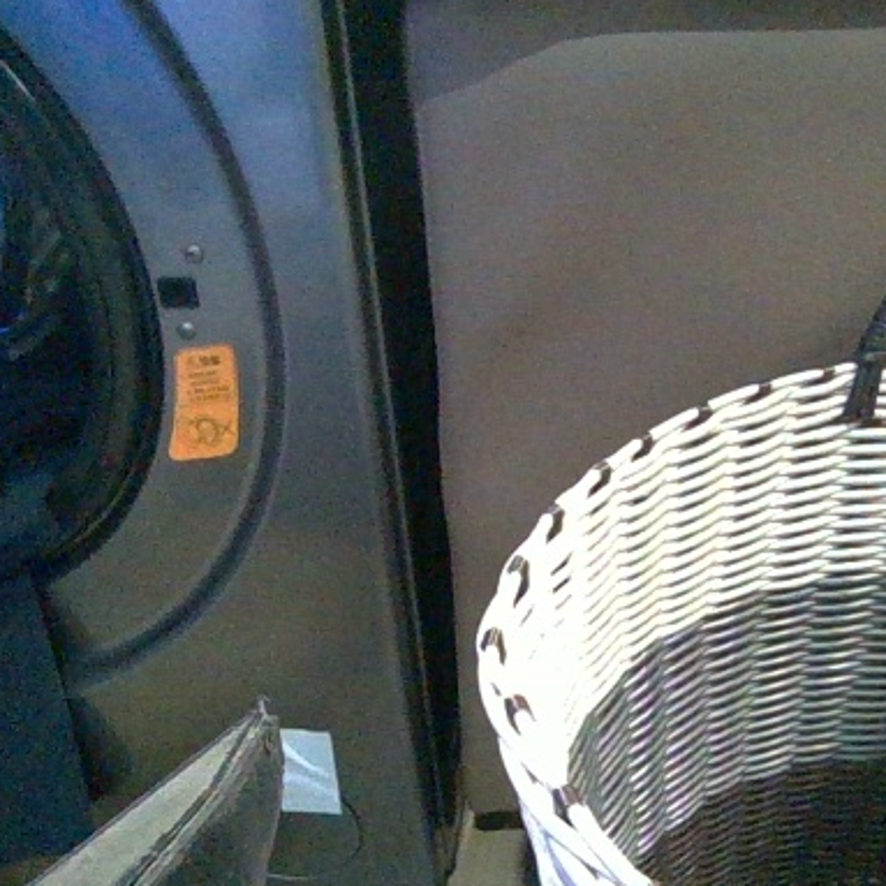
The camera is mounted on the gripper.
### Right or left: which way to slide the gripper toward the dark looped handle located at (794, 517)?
right

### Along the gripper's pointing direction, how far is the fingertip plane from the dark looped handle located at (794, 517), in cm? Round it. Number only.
31

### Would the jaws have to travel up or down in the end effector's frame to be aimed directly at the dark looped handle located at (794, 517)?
down

